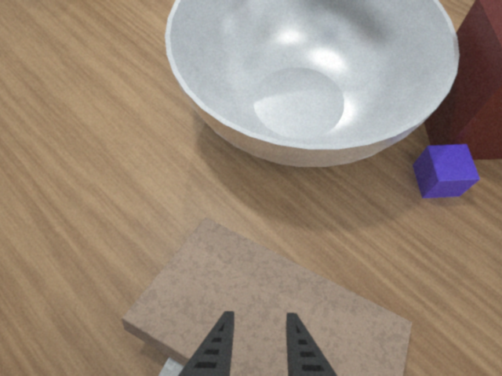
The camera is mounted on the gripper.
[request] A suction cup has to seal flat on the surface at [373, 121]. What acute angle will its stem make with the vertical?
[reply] ~39 deg
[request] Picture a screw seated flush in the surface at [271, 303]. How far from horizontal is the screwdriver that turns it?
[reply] ~70 deg
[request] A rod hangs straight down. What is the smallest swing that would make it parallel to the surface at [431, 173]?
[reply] ~0 deg
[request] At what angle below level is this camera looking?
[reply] ~63 deg
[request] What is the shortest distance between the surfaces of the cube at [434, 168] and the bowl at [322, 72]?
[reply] ~2.3 cm
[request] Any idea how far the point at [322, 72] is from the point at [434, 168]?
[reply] ~13.0 cm
